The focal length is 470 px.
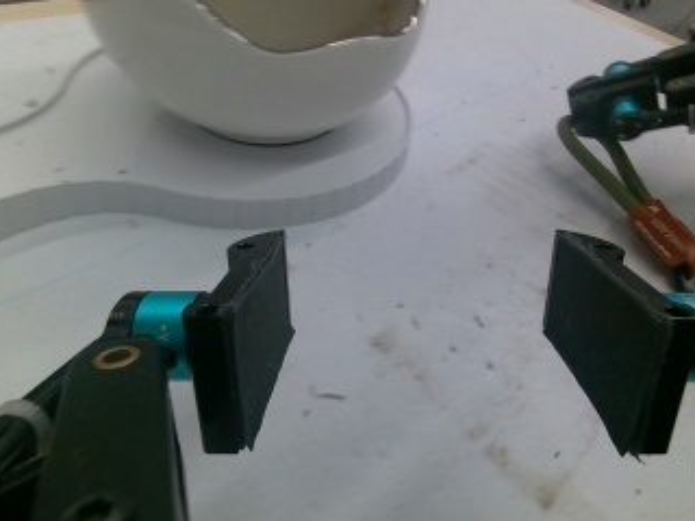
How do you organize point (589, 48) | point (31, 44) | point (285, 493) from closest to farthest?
1. point (285, 493)
2. point (31, 44)
3. point (589, 48)

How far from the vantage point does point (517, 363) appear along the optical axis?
0.553 feet

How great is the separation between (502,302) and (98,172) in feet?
0.551

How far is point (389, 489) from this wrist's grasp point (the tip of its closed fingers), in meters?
0.062

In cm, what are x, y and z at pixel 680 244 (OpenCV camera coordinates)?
(15.1, -0.7, 20.3)

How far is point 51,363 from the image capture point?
5.85 inches

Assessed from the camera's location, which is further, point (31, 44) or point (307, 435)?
point (31, 44)

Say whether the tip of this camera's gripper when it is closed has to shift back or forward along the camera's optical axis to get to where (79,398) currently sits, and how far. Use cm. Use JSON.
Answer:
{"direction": "back", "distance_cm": 5.0}

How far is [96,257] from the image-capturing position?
7.03 inches

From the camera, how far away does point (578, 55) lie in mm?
397

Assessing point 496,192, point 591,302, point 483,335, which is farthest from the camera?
point 496,192

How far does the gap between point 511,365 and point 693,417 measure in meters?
0.069

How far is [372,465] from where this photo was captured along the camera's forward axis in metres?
0.138

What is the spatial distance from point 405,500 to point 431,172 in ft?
0.531

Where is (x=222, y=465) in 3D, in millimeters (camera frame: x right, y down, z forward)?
(-35, 57, 134)

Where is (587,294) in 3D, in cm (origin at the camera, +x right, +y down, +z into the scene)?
(4.8, 0.7, 9.1)

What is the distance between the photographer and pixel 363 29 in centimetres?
22.3

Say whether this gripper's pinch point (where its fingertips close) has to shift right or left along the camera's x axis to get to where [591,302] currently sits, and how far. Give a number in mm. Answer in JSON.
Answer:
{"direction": "right", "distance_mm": 31}

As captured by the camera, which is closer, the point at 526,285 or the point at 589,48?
the point at 526,285

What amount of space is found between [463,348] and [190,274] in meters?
0.104

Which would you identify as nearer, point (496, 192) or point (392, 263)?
point (392, 263)

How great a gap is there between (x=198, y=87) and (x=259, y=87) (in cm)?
2.2

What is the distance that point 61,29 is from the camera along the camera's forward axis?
29.2 centimetres

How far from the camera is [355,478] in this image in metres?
0.135

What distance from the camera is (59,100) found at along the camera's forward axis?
0.721 feet

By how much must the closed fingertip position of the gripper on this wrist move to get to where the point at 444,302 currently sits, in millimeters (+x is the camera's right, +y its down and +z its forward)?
(21, 9, 71)
